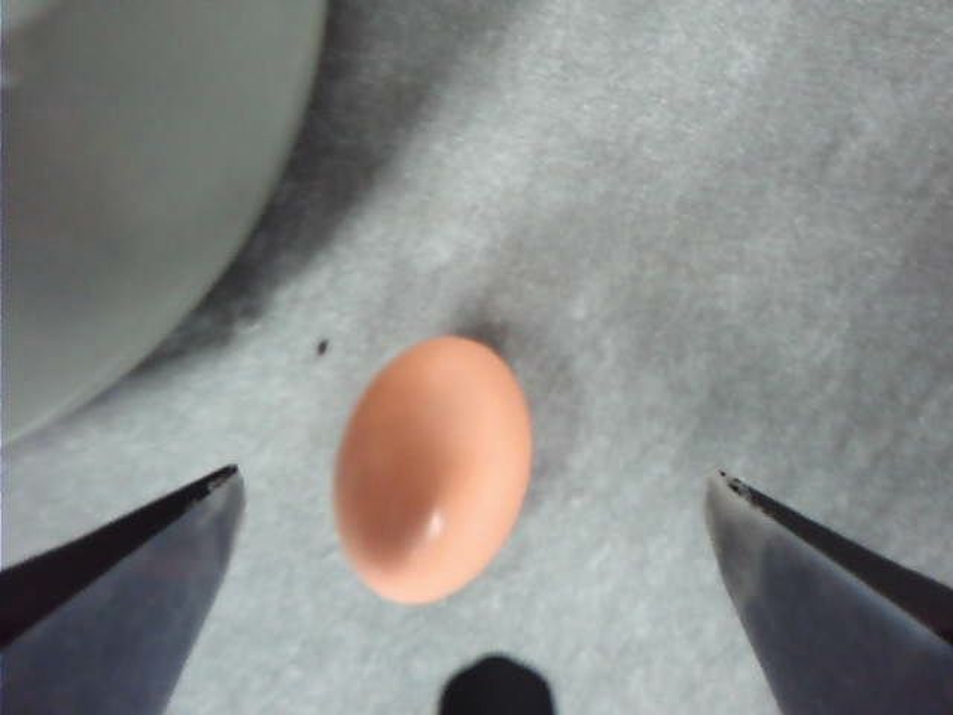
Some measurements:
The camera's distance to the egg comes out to 14 centimeters.
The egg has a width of 4 centimeters.
